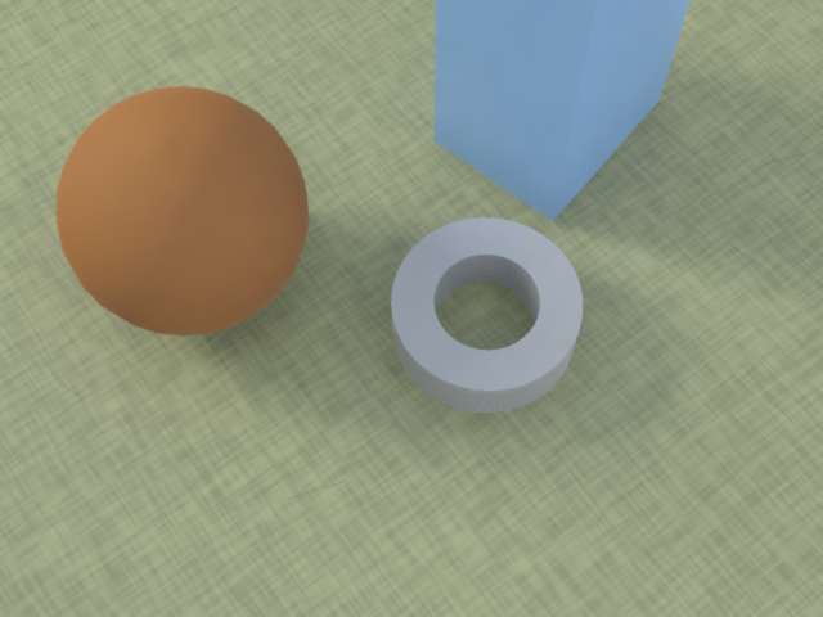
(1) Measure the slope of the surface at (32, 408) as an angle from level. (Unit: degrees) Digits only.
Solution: 0
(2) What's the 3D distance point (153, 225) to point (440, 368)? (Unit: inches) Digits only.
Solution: 3.6
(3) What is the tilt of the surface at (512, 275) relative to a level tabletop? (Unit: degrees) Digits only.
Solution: 90
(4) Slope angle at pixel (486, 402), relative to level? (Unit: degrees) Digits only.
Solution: 90
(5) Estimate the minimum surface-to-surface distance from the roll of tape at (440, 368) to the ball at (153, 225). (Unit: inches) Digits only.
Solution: 1.1
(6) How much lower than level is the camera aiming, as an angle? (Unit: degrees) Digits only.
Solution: 65
